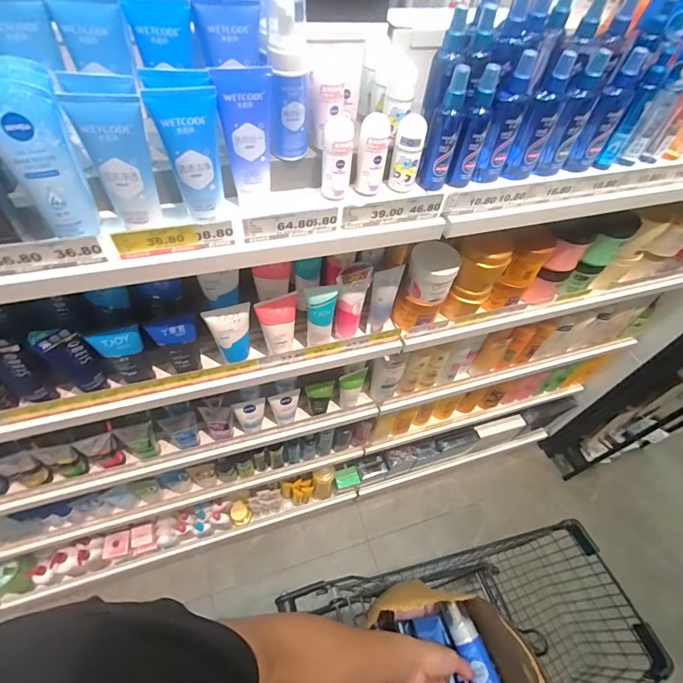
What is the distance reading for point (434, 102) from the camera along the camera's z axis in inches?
22.48

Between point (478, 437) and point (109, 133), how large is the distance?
1.643 metres

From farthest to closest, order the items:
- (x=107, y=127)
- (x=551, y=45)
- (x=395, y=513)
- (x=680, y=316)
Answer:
(x=395, y=513) → (x=680, y=316) → (x=551, y=45) → (x=107, y=127)

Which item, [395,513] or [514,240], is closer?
[514,240]

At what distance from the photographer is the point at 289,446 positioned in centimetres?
123.4

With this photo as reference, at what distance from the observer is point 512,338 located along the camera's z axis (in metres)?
1.087

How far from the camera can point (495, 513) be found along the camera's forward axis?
207.2 cm

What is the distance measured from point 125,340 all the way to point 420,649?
663mm

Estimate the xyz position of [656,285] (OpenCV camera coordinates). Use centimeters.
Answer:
(89.6, -15.9, 111.5)

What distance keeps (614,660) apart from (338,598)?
809mm

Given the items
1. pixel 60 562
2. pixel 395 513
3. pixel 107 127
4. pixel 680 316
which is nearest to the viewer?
pixel 107 127

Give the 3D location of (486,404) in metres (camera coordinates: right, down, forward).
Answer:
(0.563, 0.245, 1.521)

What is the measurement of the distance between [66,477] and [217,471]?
1.321ft

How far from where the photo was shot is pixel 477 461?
1941mm

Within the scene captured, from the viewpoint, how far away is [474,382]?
49.28 inches

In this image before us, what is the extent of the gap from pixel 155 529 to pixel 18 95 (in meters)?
1.526

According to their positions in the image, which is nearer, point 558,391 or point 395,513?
point 558,391

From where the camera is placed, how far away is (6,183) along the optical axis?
420 mm

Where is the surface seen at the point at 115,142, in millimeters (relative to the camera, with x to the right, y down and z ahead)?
(-220, -194, 382)

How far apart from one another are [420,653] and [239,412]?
0.591 meters

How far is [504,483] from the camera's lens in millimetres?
2065

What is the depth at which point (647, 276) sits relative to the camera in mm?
1030

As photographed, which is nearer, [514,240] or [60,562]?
[514,240]
